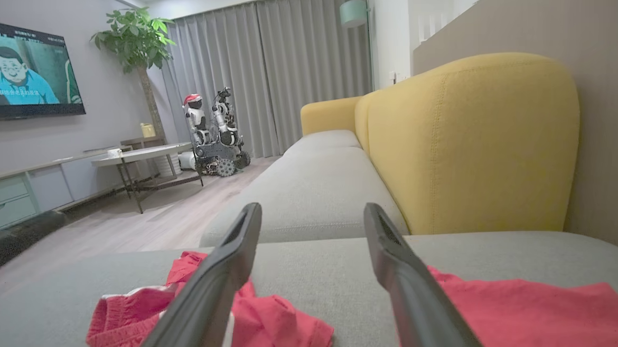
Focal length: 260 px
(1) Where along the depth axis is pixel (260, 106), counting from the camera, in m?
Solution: 3.8 m
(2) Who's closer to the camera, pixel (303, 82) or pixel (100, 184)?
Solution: Pixel (100, 184)
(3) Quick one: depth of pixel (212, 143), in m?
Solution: 3.1 m
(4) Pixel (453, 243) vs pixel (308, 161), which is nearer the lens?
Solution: Pixel (453, 243)
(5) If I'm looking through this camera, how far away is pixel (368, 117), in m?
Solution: 1.5 m
